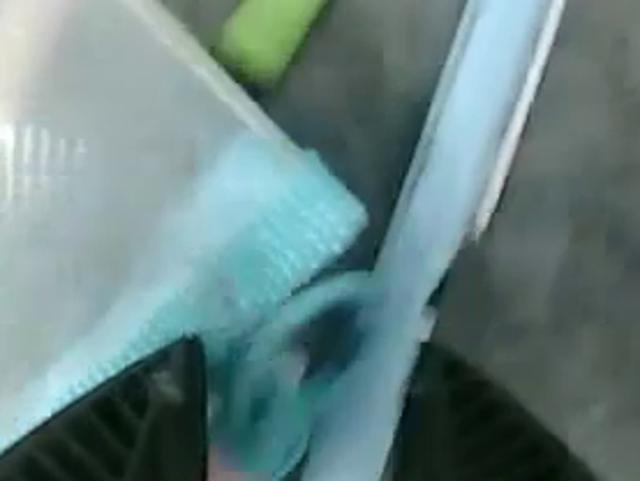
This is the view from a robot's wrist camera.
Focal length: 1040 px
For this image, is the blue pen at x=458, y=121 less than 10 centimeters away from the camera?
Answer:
Nope
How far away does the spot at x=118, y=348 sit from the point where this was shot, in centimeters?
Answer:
14.5 centimeters
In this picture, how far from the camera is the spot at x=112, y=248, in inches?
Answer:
5.8 inches
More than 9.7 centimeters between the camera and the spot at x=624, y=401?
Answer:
Yep
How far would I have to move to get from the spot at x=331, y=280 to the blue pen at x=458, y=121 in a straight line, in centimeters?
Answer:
2.9 centimeters
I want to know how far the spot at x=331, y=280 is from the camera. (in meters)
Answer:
0.148 meters
